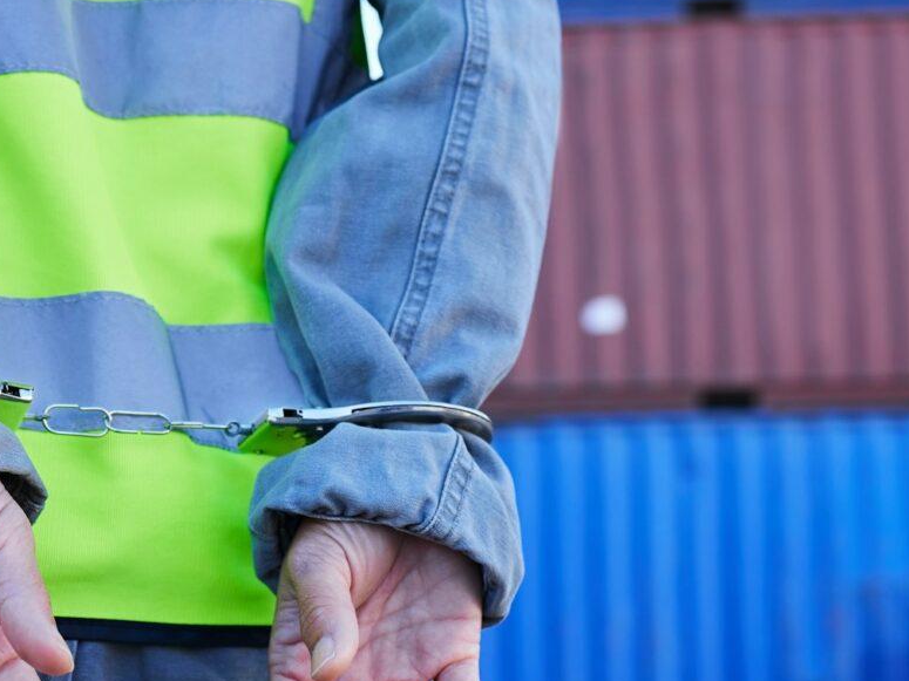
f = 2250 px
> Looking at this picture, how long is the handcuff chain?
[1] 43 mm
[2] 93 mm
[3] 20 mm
2
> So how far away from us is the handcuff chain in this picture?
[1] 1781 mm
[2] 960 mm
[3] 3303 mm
2
